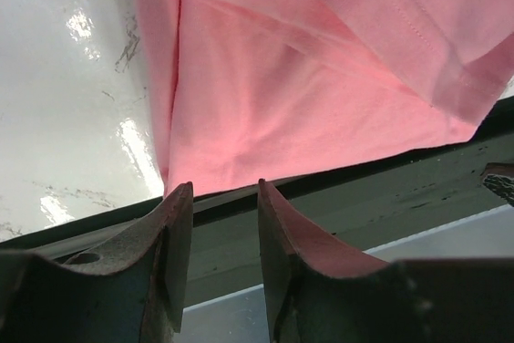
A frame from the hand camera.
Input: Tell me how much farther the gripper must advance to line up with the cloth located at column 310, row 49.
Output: 42 mm
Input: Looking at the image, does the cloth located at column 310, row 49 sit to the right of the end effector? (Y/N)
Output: Y
